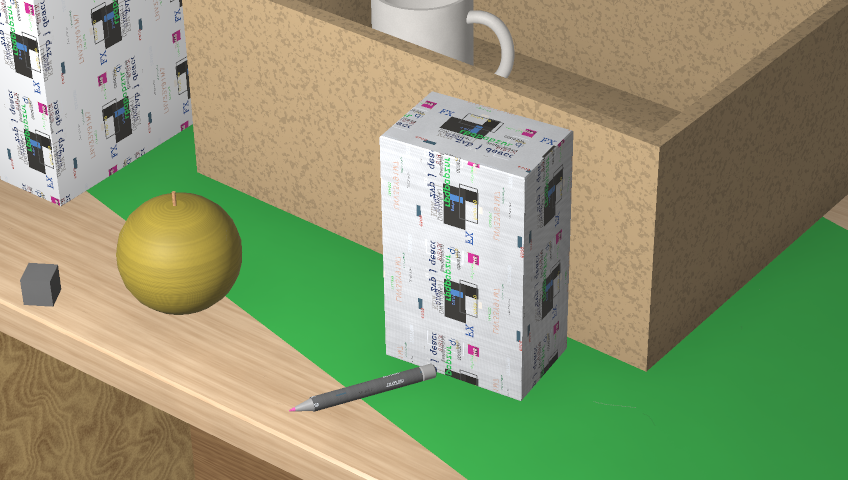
- Distance between the box at [476, 242] and the pen at [367, 388] please
Tell me briefly.
- 0.4 feet or so.
- how far away is pixel [77, 204] from the camera in this shot
Tell me briefly.
- 5.0 feet from the camera.
- How far away does pixel [765, 454] sit from the point where this was shot? Answer in a sentence.
- That's 4.1 feet.
- What's the range from the camera to the cube at [40, 284]? Tell me briefly.
- Roughly 4.6 feet.
- I'm wondering how far the cube at [40, 284] is from pixel [601, 267]. Answer in a sentence.
- That's roughly 1.2 feet.
- Measure how far pixel [98, 47] and pixel [143, 126] are from each other. Answer in a sentence.
- The distance is about 0.3 feet.
- Estimate the distance between the camera and pixel [143, 126]. Tell me briefly.
- Close to 5.1 feet.
- Checking: how far is the pen at [367, 388] from my camera right now? Answer in a sentence.
- The camera is 4.3 feet from the pen at [367, 388].
